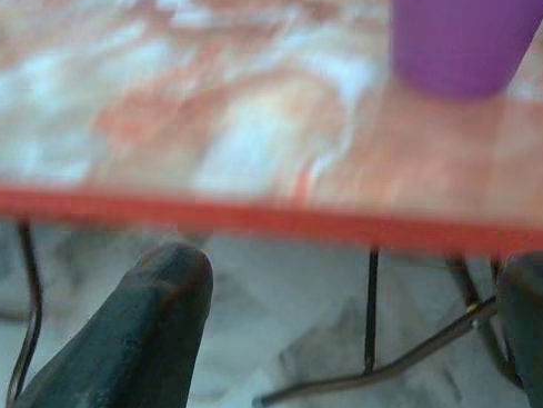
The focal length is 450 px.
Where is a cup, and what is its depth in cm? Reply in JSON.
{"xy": [469, 32], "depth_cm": 16.9}
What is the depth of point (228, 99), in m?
0.203
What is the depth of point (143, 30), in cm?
25.1
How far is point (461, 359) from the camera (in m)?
0.886
